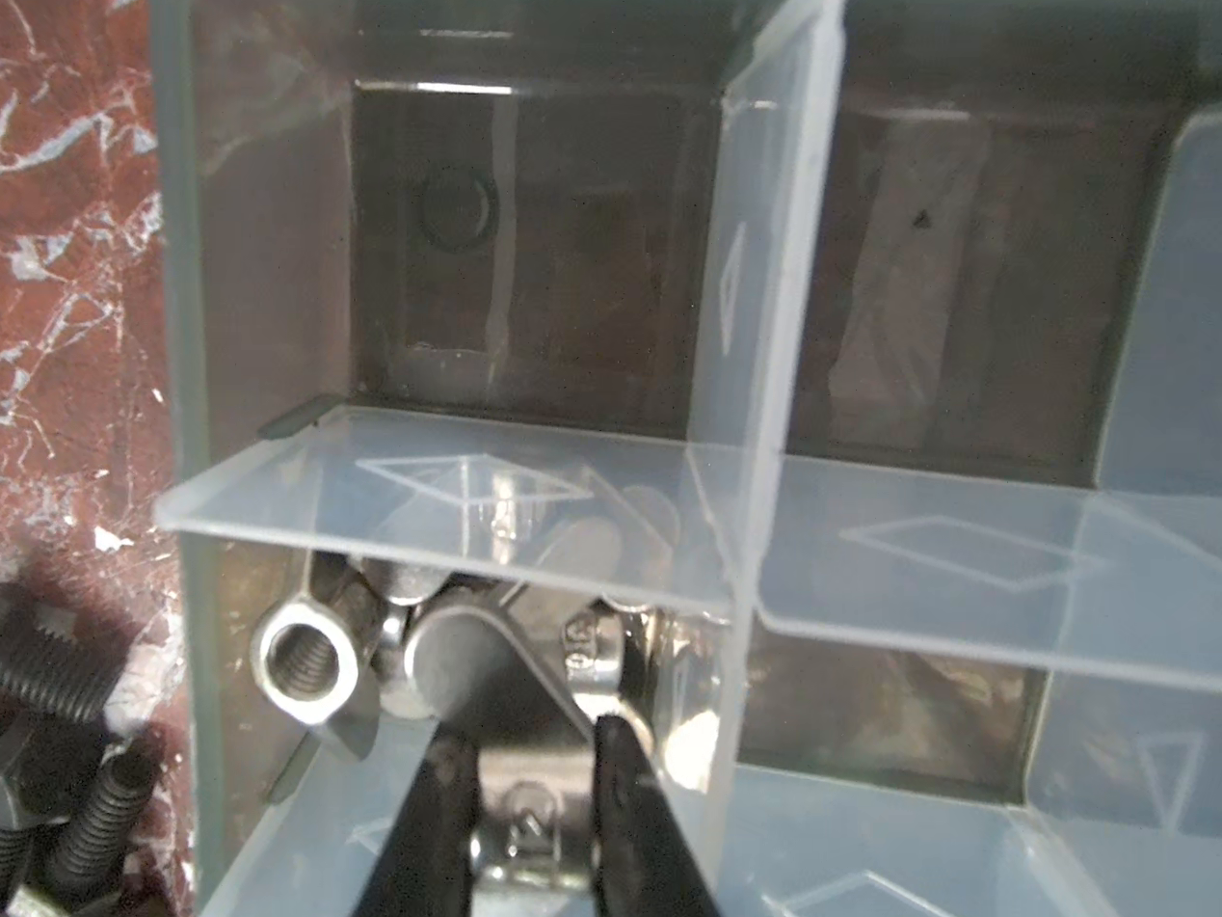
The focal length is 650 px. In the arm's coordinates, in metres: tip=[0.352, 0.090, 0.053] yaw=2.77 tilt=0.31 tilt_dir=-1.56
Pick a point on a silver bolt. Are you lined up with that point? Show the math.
Silver bolt: pixel (523, 824)
Where the gripper would land: (532, 741)
Error right in the picture ≈ 0.002 m
Error up in the picture ≈ 0.002 m
Picture right, in the arm's axes = (cos(yaw), sin(yaw)) = (cos(2.77), sin(2.77)) = (-0.932, 0.363)
Picture up, in the arm's axes = (-sin(yaw), cos(yaw)) = (-0.363, -0.932)
Move = error right × picture right + error up × picture up = 0.002 × (-0.932, 0.363) + 0.002 × (-0.363, -0.932) = (-0.003, -0.001) m
Goal = tip + move = (0.352, 0.090) + (-0.003, -0.001) = (0.349, 0.089) m
Distance to move = √((-0.003)² + (-0.001)²) = 0.003 m
Lined up (within 0.02 m)? 0.003 < 0.02, so yes
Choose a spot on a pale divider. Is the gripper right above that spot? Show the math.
Pale divider: pixel (456, 490)
Where the gripper would land: (532, 741)
Error right in the picture ≈ -0.011 m
Error up in the picture ≈ 0.034 m
Picture right, in the arm's axes = (cos(yaw), sin(yaw)) = (cos(2.77), sin(2.77)) = (-0.932, 0.363)
Picture up, in the arm's axes = (-sin(yaw), cos(yaw)) = (-0.363, -0.932)
Move = error right × picture right + error up × picture up = -0.011 × (-0.932, 0.363) + 0.034 × (-0.363, -0.932) = (-0.002, -0.036) m
Goal = tip + move = (0.352, 0.090) + (-0.002, -0.036) = (0.350, 0.054) m
Distance to move = √((-0.002)² + (-0.036)²) = 0.036 m
Lined up (within 0.02 m)? 0.036 ≥ 0.02, so no
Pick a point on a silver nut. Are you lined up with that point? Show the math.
Silver nut: pixel (307, 672)
Where the gripper would land: (532, 741)
Error right in the picture ≈ -0.037 m
Error up in the picture ≈ 0.003 m
Picture right, in the arm's axes = (cos(yaw), sin(yaw)) = (cos(2.77), sin(2.77)) = (-0.932, 0.363)
Picture up, in the arm's axes = (-sin(yaw), cos(yaw)) = (-0.363, -0.932)
Move = error right × picture right + error up × picture up = -0.037 × (-0.932, 0.363) + 0.003 × (-0.363, -0.932) = (0.033, -0.016) m
Goal = tip + move = (0.352, 0.090) + (0.033, -0.016) = (0.385, 0.074) m
Distance to move = √(0.033² + (-0.016)²) = 0.037 m
Lined up (within 0.02 m)? 0.037 ≥ 0.02, so no
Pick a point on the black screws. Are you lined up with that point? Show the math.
Black screws: pixel (24, 672)
Where the gripper would land: (532, 741)
Error right in the picture ≈ -0.116 m
Error up in the picture ≈ -0.019 m (measured in the arm's xy plane; from this camera angle, the point appears above the landing spot)
Picture right, in the arm's axes = (cos(yaw), sin(yaw)) = (cos(2.77), sin(2.77)) = (-0.932, 0.363)
Picture up, in the arm's axes = (-sin(yaw), cos(yaw)) = (-0.363, -0.932)
Move = error right × picture right + error up × picture up = -0.116 × (-0.932, 0.363) + (-0.019) × (-0.363, -0.932) = (0.115, -0.024) m
Goal = tip + move = (0.352, 0.090) + (0.115, -0.024) = (0.467, 0.066) m
Distance to move = √(0.115² + (-0.024)²) = 0.117 m
Lined up (within 0.02 m)? 0.117 ≥ 0.02, so no
